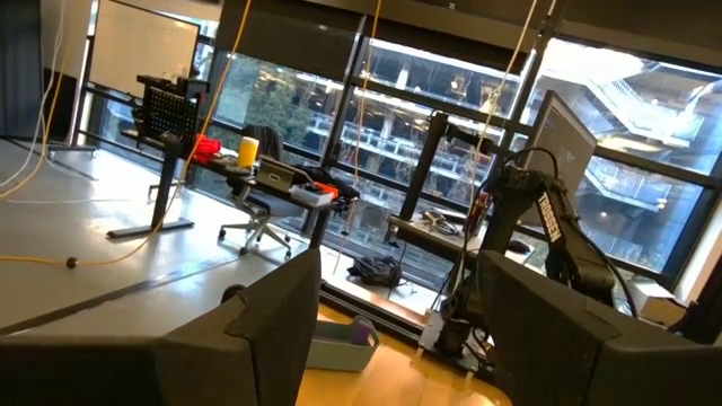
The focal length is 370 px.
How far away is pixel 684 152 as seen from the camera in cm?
290.8

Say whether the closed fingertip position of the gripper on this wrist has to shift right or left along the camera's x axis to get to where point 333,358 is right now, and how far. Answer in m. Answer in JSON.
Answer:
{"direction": "left", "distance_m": 0.062}

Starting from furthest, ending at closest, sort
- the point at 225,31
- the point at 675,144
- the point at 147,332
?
the point at 225,31, the point at 675,144, the point at 147,332

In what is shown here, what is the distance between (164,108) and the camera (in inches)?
90.63

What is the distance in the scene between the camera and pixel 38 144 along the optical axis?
3747 millimetres

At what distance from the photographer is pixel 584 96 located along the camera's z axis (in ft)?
10.079

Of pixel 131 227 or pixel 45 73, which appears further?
pixel 45 73

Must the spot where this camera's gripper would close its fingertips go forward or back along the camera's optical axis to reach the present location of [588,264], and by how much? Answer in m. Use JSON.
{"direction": "forward", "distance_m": 0.428}

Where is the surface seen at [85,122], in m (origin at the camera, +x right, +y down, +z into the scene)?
(-3.209, -0.969, 4.145)

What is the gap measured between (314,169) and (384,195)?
4.008 ft

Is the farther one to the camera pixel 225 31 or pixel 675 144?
pixel 225 31

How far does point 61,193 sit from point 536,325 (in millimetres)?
3934

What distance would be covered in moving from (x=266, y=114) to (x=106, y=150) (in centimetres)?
198.3

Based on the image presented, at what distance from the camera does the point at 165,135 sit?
7.415 ft

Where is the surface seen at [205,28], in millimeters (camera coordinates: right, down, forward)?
(-1636, -1835, 3731)

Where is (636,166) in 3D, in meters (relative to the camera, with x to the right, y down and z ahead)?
(2.262, -0.335, 3.001)

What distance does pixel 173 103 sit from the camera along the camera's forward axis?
2272 millimetres

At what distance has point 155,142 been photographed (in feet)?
7.738

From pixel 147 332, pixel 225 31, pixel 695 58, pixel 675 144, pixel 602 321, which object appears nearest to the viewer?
pixel 602 321

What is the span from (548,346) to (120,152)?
5.024 metres

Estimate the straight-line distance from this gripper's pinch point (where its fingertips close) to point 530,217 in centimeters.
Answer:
67.0

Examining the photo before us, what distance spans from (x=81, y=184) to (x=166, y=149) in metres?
1.733

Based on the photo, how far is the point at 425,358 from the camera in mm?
744

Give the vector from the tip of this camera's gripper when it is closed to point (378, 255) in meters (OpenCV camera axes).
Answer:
(0.122, 0.445, 3.373)

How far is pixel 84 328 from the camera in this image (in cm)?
168.0

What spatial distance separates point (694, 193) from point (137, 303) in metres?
4.069

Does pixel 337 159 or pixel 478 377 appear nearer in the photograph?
pixel 478 377
